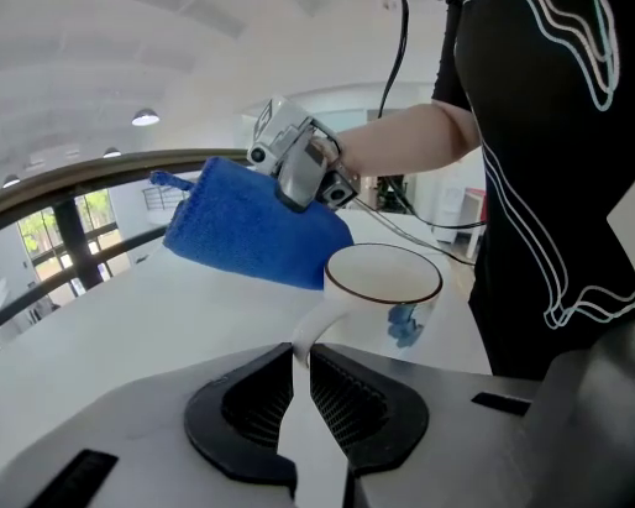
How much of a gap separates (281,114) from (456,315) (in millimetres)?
325

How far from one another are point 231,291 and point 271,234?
8.11 inches

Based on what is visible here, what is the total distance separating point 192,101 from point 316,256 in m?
5.48

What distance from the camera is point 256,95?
110.27 inches

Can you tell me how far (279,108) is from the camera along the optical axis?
6.63 inches

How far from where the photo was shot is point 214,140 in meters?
3.56

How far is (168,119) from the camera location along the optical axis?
3.41 metres

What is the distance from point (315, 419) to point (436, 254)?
16.00 inches

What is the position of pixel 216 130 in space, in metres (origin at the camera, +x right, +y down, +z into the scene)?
(-2.225, -2.845, 3.415)

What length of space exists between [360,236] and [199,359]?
44.2 cm

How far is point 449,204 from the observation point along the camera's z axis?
2442 millimetres

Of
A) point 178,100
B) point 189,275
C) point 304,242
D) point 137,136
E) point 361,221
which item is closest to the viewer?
point 304,242

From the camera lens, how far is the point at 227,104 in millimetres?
3001

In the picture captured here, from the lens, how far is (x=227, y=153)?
25.20 inches

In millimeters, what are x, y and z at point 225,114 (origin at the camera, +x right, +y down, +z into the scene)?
(-1892, -3015, 3139)

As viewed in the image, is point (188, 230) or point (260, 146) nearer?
point (188, 230)

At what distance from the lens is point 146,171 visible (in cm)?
37.8

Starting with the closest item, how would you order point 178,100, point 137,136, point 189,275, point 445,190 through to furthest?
point 189,275 → point 445,190 → point 178,100 → point 137,136

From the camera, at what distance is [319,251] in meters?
0.13

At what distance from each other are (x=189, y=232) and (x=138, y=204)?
8478 millimetres

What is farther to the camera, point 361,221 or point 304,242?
point 361,221

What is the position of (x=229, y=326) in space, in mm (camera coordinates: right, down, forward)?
(-107, 91, 205)

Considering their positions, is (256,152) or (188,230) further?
(256,152)
